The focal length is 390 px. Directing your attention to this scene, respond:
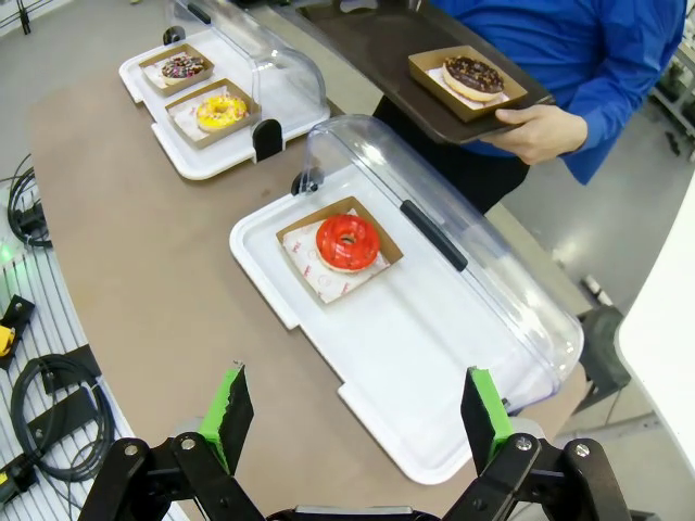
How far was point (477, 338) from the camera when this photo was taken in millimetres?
552

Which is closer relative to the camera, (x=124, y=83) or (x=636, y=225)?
(x=124, y=83)

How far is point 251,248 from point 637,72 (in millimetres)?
684

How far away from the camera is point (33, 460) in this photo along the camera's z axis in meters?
0.464

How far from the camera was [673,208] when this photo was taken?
2.314 m

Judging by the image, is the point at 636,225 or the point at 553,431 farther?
the point at 636,225

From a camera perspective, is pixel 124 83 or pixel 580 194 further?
pixel 580 194

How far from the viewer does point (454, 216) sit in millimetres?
428

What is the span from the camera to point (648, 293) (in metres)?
0.685

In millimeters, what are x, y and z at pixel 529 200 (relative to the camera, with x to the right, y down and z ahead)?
(1005, -382, 2003)

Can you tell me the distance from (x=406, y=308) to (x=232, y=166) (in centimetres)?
37.3

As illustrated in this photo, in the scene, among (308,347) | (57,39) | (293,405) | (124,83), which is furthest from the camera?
(57,39)

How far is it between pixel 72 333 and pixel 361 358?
21.20 inches

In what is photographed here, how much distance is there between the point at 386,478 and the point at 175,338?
0.335 metres

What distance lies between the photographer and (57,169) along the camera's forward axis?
58.7 cm

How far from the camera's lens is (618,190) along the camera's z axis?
7.328 ft

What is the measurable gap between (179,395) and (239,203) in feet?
1.013

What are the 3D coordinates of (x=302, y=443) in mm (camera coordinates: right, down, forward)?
(-58, 219, 459)

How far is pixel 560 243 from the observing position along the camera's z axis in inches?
74.98

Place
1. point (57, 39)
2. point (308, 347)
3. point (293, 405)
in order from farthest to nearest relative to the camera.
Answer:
point (57, 39), point (308, 347), point (293, 405)

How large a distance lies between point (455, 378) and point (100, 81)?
0.951 meters

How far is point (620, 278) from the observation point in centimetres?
188.2

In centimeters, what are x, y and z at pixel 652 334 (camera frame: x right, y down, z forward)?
(63.0, 13.6, 63.4)
